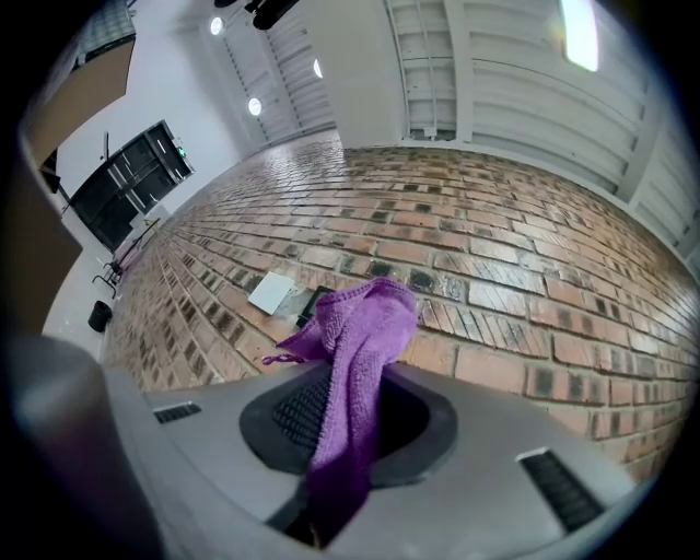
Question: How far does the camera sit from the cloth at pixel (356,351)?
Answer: Around 0.092 meters.

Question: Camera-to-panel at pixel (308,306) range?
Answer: Around 0.294 meters.

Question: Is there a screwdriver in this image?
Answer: No.

